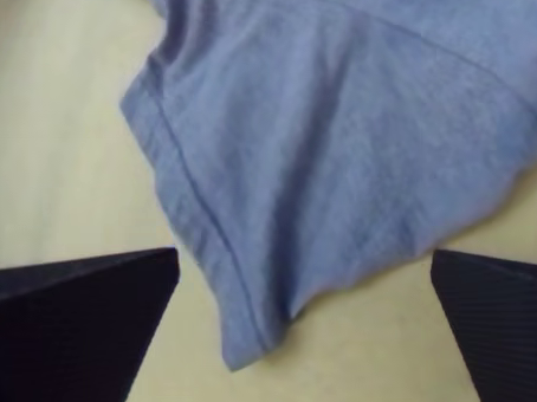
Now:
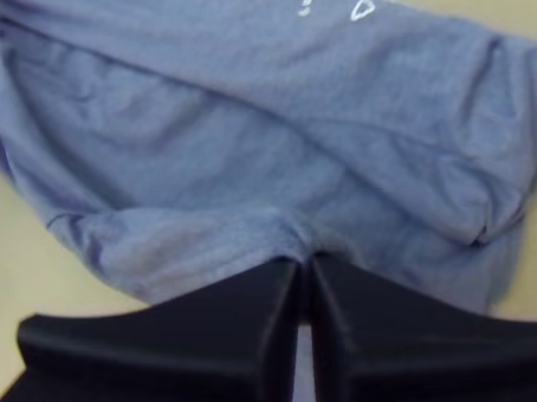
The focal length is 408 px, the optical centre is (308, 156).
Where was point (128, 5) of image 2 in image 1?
out of view
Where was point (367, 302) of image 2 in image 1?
on the gripper
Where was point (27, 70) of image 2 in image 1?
out of view
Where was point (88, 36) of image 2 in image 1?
out of view
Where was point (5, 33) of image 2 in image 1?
out of view
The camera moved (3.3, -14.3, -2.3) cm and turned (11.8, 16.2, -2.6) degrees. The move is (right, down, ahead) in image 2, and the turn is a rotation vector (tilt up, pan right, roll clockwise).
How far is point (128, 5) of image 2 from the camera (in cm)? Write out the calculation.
Same point in image 1: out of view, so can't triangulate
Estimated depth ≈ 28.1 cm
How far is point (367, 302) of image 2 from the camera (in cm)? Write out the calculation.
Same point in image 1: it moves with the camera, so can't triangulate
Estimated depth ≈ 6.5 cm
